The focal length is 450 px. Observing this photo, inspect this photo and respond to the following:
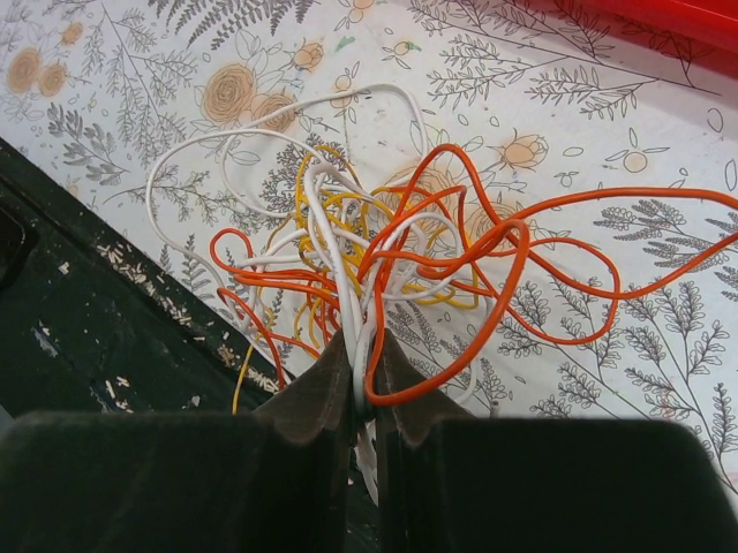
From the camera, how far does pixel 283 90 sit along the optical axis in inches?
10.50

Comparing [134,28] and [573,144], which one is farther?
[134,28]

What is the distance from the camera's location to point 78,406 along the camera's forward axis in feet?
0.929

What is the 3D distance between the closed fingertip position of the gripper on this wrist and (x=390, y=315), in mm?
72

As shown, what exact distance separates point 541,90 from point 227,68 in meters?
0.191

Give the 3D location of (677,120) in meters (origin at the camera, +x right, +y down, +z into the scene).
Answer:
(0.131, -0.069, 0.191)

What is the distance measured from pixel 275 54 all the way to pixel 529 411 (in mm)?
245

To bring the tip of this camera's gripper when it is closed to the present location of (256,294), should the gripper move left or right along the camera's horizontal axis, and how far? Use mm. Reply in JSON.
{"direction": "left", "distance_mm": 59}

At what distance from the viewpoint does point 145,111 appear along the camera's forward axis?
305 millimetres

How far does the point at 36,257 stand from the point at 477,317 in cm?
31.8

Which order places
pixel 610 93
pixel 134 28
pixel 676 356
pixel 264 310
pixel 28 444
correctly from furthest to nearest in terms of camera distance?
pixel 134 28 > pixel 264 310 > pixel 610 93 > pixel 676 356 > pixel 28 444

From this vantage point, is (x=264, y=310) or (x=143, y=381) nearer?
(x=264, y=310)

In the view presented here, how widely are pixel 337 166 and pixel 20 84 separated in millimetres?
304

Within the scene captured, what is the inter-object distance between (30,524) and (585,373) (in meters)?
0.195

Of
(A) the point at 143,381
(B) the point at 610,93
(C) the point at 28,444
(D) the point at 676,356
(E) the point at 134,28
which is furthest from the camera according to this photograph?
(E) the point at 134,28

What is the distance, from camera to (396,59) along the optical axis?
243 mm

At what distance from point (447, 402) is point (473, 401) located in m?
0.122

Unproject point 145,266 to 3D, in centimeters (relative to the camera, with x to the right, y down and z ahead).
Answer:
(-14.7, -1.0, 29.6)

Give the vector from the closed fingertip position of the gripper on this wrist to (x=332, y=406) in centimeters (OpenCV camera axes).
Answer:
(-0.5, 0.4, -6.6)

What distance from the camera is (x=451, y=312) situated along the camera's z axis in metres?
0.211

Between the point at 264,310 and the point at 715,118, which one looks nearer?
the point at 715,118

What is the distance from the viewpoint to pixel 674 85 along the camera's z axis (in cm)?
19.3

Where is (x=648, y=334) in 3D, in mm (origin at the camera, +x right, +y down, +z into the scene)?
(113, 21, 182)

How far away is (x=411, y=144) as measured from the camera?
23.2cm

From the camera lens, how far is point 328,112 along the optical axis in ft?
0.830

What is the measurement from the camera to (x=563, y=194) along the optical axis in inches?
7.95

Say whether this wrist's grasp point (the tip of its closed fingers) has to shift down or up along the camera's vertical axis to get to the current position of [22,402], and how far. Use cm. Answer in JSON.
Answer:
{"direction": "down", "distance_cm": 6.2}
